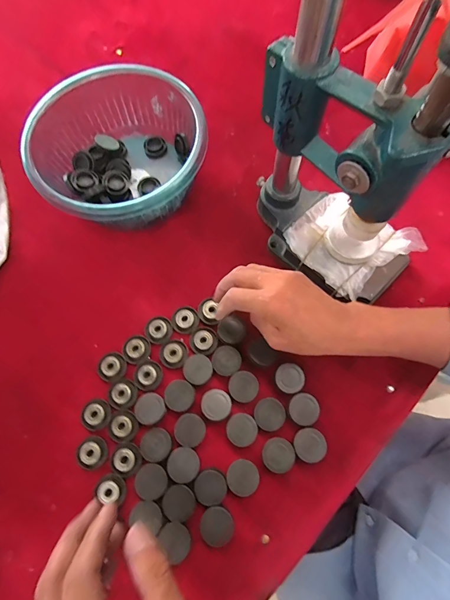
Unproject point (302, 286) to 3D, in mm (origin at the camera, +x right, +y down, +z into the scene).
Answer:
(76, -14, 324)

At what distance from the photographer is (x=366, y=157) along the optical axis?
0.252 m

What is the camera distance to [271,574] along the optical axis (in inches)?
12.62

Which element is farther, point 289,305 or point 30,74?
point 30,74

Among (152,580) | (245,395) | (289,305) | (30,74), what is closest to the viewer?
(152,580)

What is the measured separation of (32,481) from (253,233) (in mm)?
387

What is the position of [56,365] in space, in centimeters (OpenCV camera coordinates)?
(-20.0, 7.8, 39.3)

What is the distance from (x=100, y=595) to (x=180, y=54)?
68.0 cm

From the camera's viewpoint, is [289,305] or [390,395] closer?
[289,305]

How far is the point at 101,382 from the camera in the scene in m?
0.387

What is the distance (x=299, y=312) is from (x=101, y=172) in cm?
33.9

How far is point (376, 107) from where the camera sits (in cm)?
23.3

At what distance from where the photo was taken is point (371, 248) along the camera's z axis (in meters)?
0.368

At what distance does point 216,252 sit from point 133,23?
459mm

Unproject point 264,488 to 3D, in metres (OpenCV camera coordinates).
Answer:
(0.041, 0.195, 0.341)

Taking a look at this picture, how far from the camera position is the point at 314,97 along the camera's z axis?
0.859 ft

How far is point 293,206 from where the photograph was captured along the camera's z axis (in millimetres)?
415

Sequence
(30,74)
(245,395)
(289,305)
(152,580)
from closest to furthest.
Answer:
(152,580) < (289,305) < (245,395) < (30,74)

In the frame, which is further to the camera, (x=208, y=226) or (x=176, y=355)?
(x=208, y=226)

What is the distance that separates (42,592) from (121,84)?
509 mm

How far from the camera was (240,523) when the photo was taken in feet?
1.088

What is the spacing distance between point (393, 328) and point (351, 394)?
4.18 inches

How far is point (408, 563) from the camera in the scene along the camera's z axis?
1.003 ft
